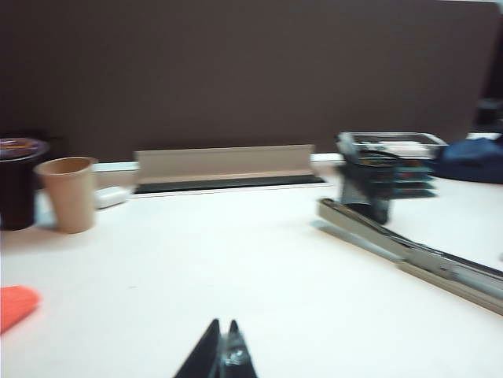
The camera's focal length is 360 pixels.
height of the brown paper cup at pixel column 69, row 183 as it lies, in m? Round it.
0.09 m

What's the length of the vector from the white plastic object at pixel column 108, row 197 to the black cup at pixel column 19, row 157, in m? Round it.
0.15 m

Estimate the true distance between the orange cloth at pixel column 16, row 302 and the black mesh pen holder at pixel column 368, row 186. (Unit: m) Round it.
0.45 m

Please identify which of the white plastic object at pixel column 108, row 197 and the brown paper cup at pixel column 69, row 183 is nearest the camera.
the brown paper cup

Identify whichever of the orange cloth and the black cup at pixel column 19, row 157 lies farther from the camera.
the black cup

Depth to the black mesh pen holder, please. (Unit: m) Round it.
0.53 m

